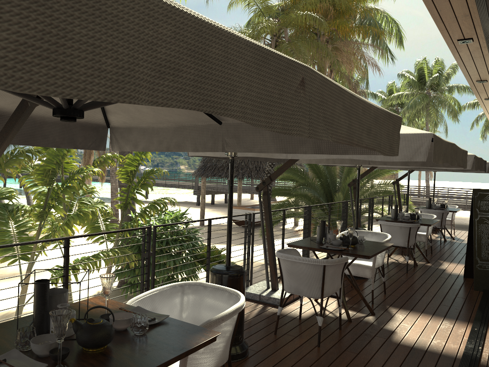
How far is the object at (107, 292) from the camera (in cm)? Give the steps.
Edge pixels: (101, 274), (107, 306)
Physical span ≈ 17.1 cm
Span in the image = sqrt((107 - 101)^2 + (306 - 274)^2) = 33 px
Focal length ≈ 420 px
Distance from the camera = focal length * physical span / span in the image = 420 * 17.1 / 33 = 217.6 cm
